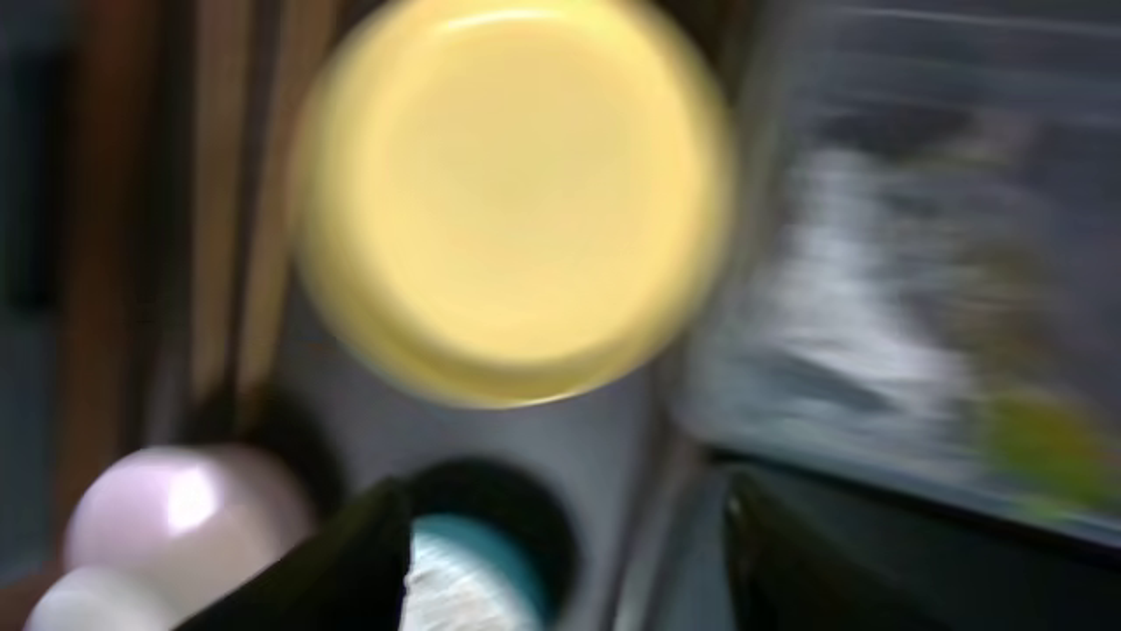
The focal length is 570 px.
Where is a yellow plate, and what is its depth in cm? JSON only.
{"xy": [512, 177], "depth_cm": 26.0}
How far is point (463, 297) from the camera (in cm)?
27.0
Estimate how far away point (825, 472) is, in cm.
24.1
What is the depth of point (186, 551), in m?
0.305
